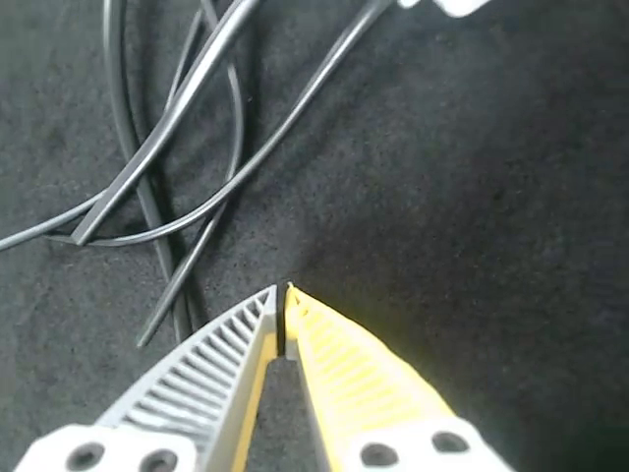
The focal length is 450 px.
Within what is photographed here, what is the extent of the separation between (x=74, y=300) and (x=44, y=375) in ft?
0.098

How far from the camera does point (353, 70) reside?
0.121 m

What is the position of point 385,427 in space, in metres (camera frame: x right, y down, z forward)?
(0.015, 0.035, 0.080)

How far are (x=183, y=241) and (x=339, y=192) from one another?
0.165 feet

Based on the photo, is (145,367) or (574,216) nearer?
(574,216)

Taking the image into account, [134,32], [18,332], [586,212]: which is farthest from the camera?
[18,332]

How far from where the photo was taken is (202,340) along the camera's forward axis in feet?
0.330

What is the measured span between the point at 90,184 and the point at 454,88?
111 millimetres

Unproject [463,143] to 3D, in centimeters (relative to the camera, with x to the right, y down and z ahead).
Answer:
(4.1, -2.3, 11.6)

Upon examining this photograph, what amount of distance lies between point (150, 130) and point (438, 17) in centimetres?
8.7

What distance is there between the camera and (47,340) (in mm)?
152

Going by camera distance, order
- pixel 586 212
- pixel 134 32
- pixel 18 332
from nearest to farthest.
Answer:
pixel 586 212, pixel 134 32, pixel 18 332

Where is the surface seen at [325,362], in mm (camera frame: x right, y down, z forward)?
(5, 29, 98)

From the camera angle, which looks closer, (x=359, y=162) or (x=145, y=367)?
(x=359, y=162)

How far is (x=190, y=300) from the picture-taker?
138 mm

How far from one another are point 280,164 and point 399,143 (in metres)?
0.034

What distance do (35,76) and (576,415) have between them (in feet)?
0.609

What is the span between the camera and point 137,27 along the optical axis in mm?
133

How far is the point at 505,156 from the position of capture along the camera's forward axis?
11.5 centimetres

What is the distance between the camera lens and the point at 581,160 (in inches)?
4.38

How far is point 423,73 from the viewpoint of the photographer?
11.7 cm

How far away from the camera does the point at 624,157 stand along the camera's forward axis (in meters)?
0.109
